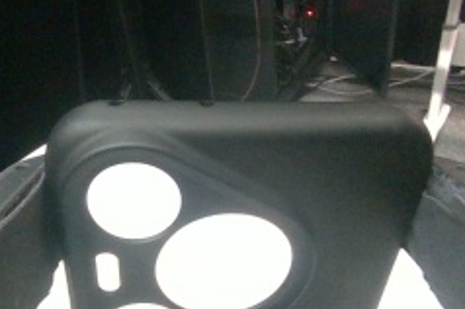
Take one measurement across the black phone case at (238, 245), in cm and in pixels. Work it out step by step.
Physical size ≈ 7.1 cm
Edge pixels: (63, 245), (399, 245)
Size in pixels = 399 − 63 = 336 px
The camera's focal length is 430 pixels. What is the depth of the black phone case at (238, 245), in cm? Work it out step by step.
Distance = focal length × physical size ÷ size in pixels = 430 × 7.1 ÷ 336 = 9.1 cm
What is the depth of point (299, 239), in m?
0.087
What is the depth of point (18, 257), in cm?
7.5
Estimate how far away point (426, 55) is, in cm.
201.1
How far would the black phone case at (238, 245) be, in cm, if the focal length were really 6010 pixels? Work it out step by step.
Distance = focal length × physical size ÷ size in pixels = 6010 × 7.1 ÷ 336 = 127.0 cm
